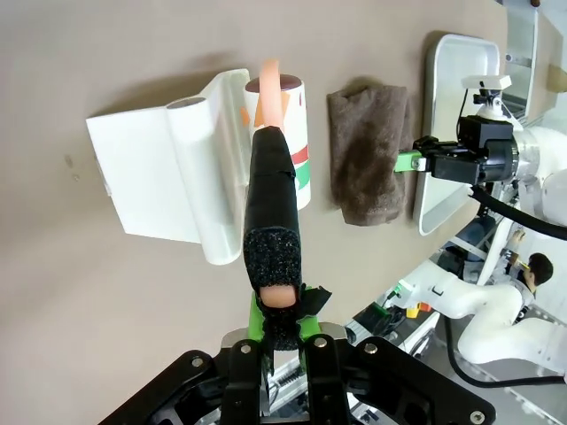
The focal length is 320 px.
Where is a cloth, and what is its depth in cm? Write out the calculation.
Pixel: (368, 115)
Opposite edges: (331, 156), (398, 154)
Size in the image = √((398 - 331)² + (156 - 154)²) = 67 px
Real size ≈ 7.8 cm
Depth = focal length × real size / size in the image = 320 × 7.8 / 67 = 37.3 cm
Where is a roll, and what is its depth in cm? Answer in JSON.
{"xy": [191, 126], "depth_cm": 15.9}
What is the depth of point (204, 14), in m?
0.21
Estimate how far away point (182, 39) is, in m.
0.21
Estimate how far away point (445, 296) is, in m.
0.82
